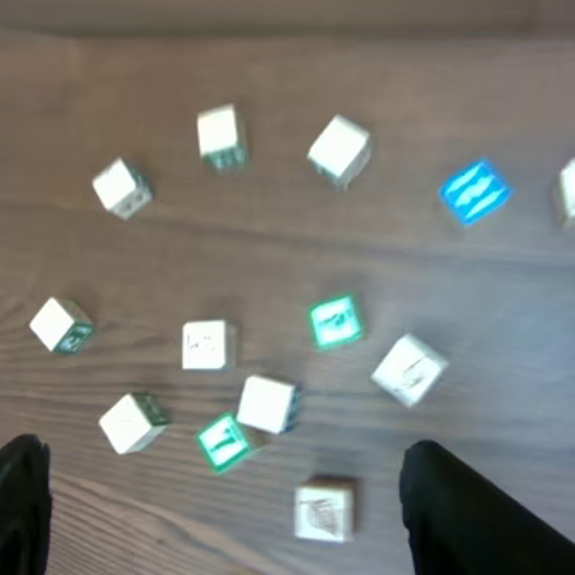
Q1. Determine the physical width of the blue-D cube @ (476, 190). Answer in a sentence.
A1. The blue-D cube @ (476, 190) is approximately 3.5 centimetres in width.

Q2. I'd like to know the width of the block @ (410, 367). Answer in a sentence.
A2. Edge to edge, the block @ (410, 367) spans 3.0 centimetres.

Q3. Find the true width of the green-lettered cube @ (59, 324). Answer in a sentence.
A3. Measured across, the green-lettered cube @ (59, 324) comes to 4.3 centimetres.

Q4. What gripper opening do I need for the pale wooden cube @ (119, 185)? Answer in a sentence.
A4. The width of the pale wooden cube @ (119, 185) is 3.7 centimetres.

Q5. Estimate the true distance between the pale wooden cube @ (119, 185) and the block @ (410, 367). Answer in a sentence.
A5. The distance separating the pale wooden cube @ (119, 185) and the block @ (410, 367) is roughly 24.9 centimetres.

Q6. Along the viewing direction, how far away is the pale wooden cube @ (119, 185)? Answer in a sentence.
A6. The distance between the lens and the pale wooden cube @ (119, 185) is 43.0 centimetres.

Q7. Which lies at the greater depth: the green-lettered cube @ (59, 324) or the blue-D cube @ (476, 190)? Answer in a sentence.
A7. Of the two, the green-lettered cube @ (59, 324) and the blue-D cube @ (476, 190), the farther is the green-lettered cube.

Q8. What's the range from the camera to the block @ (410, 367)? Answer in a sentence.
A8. From the lens, the block @ (410, 367) is about 33.0 centimetres away.

